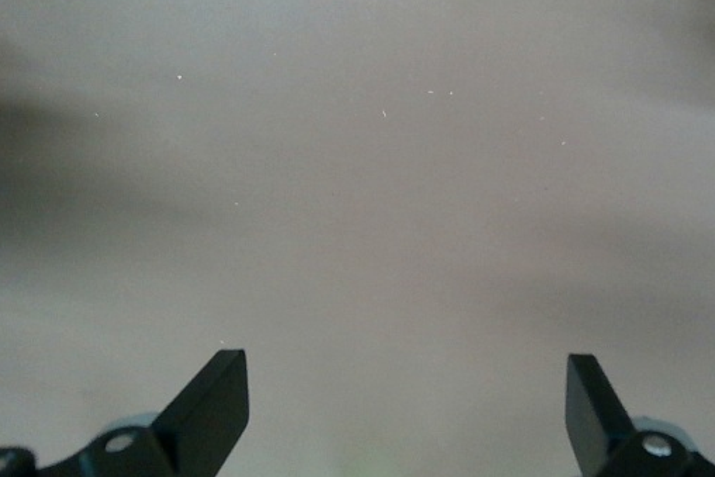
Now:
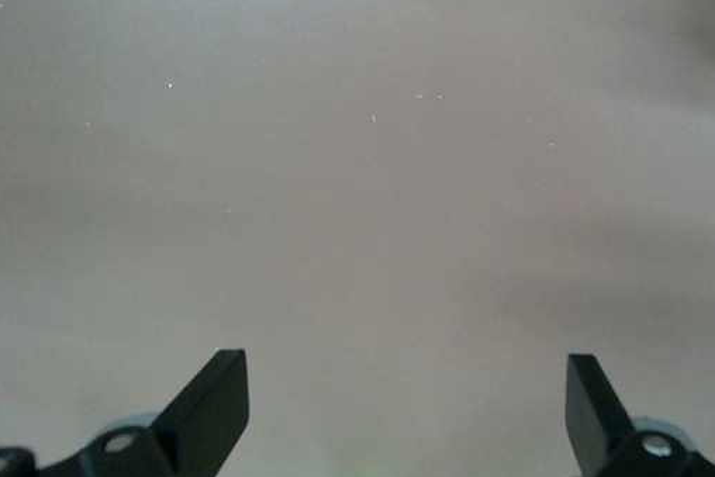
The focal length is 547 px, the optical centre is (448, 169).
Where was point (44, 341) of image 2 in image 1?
[48, 331]
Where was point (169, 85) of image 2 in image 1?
[178, 76]
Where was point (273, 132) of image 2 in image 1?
[282, 126]
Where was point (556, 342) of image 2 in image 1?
[558, 342]
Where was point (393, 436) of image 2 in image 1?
[396, 433]
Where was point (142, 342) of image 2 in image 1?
[147, 334]
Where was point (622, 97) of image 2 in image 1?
[634, 97]
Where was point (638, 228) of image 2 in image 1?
[647, 229]
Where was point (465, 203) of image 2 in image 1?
[473, 200]
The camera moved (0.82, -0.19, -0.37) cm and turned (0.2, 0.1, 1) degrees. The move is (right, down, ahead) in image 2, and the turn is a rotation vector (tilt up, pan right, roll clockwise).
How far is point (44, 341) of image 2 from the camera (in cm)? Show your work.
Match in image 1: (48, 331)
Lens distortion: small
With the camera's turn undone = (48, 331) rotated by (-0.2, -0.1, -1) degrees = (49, 340)
Disparity in x = 49 − 44 = 5 px, too small to triangulate
Depth ≈ 64.1 cm
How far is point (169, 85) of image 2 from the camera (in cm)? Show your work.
Match in image 1: (178, 76)
Lens distortion: small
With the camera's turn undone = (178, 76) rotated by (-0.2, -0.1, -1) degrees = (175, 83)
Disparity in x = 175 − 169 = 6 px, too small to triangulate
Depth ≈ 57.6 cm
